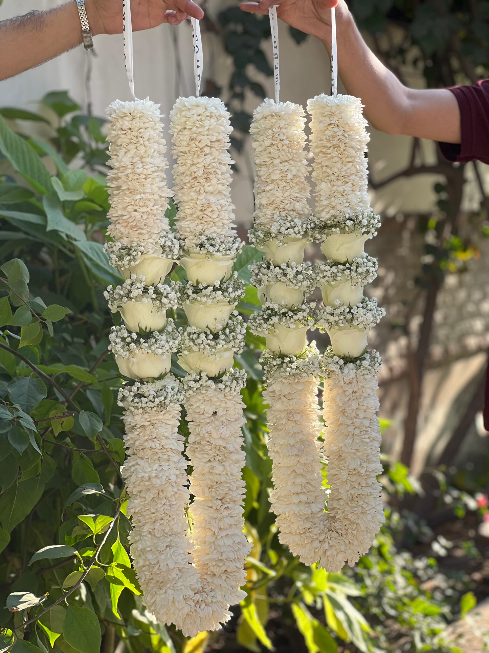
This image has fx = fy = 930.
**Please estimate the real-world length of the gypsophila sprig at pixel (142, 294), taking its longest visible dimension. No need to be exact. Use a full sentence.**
The real-world length of the gypsophila sprig at pixel (142, 294) comes to approximately 0.1 meters.

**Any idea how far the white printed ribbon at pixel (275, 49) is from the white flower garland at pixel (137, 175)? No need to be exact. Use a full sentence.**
The distance separating the white printed ribbon at pixel (275, 49) and the white flower garland at pixel (137, 175) is roughly 0.3 meters.

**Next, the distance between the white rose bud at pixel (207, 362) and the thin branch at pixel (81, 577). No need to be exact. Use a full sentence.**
Measured point to point, the white rose bud at pixel (207, 362) and the thin branch at pixel (81, 577) are 0.3 meters apart.

